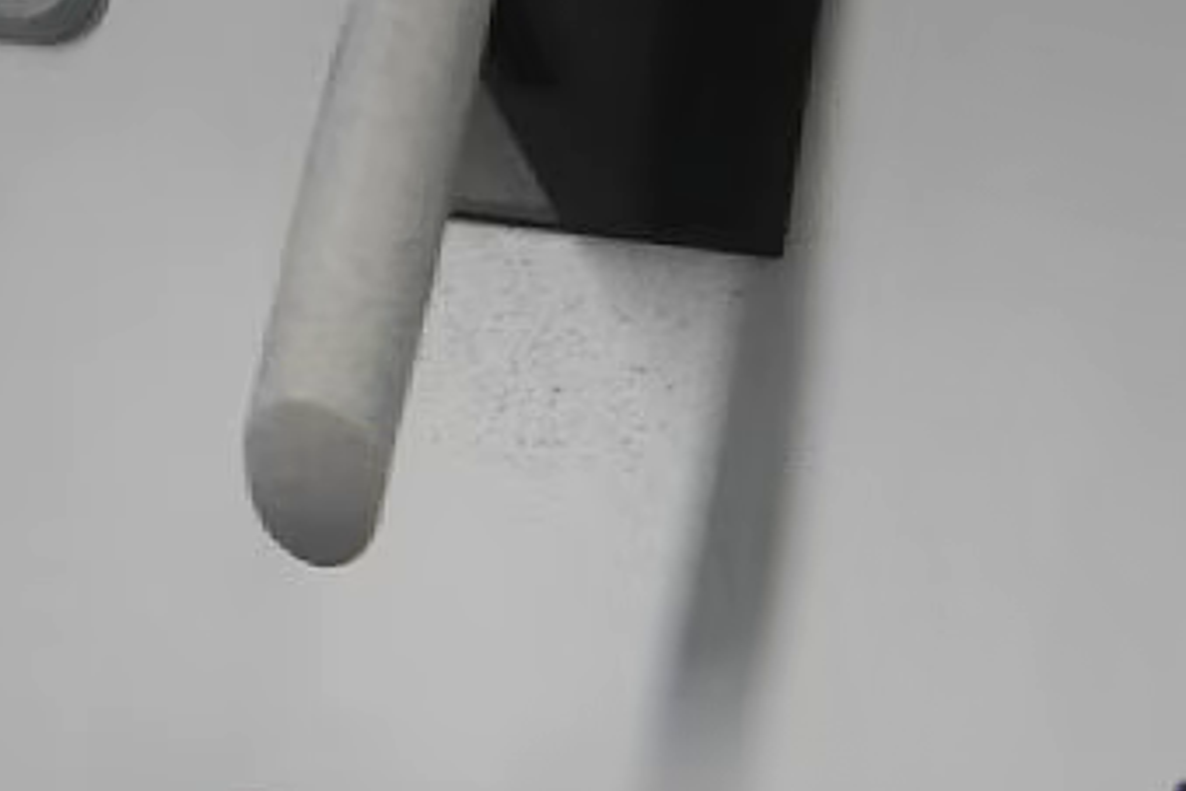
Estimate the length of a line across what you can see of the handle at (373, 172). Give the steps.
Real size: about 1.8 cm
Edge pixels: (310, 158), (446, 189)
Size in pixels = sqrt((446 - 310)^2 + (189 - 158)^2) = 139 px
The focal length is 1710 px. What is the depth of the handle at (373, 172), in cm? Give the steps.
Distance from the camera = focal length * real size / size in pixels = 1710 * 1.8 / 139 = 22.1 cm
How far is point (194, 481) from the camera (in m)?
0.377
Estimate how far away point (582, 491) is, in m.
0.369
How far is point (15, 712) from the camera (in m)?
0.373
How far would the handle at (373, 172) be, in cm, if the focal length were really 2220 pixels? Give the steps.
Distance from the camera = focal length * real size / size in pixels = 2220 * 1.8 / 139 = 28.7 cm
